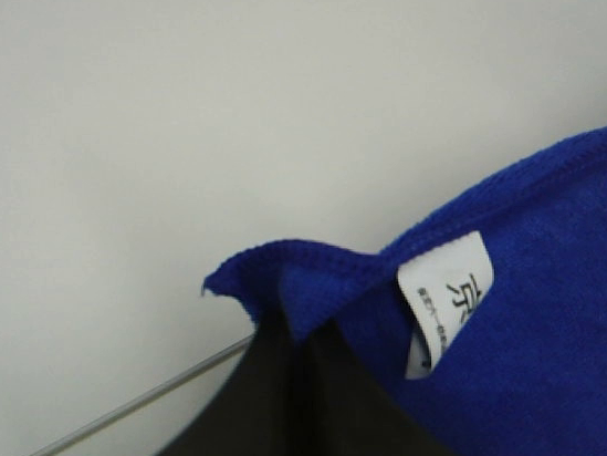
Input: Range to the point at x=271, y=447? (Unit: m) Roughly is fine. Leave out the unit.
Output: 0.07
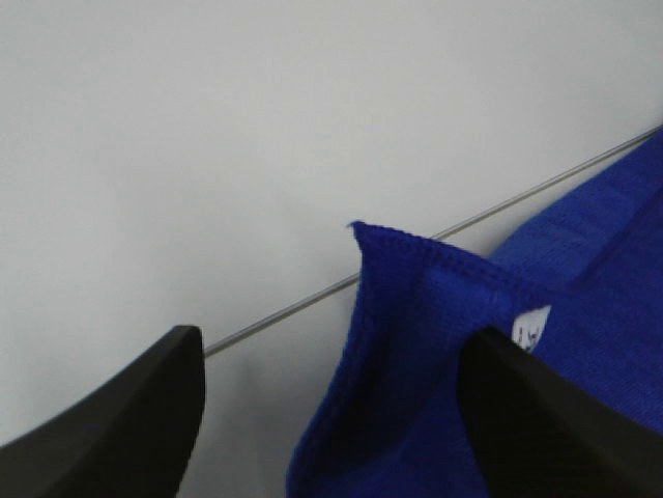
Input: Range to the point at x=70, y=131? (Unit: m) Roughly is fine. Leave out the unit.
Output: 0.26
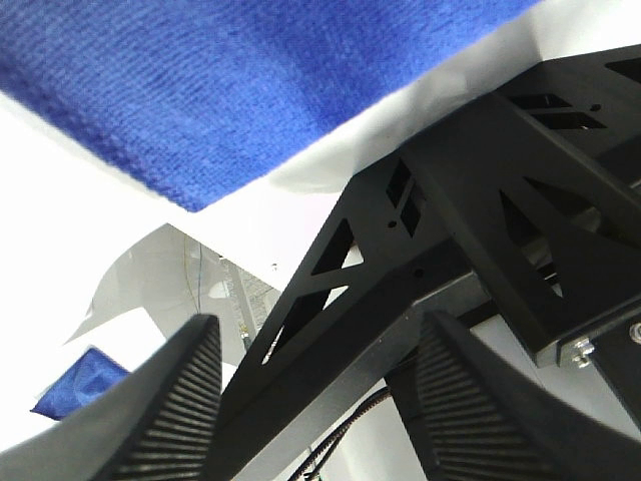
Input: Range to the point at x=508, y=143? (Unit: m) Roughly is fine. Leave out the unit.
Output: 0.34
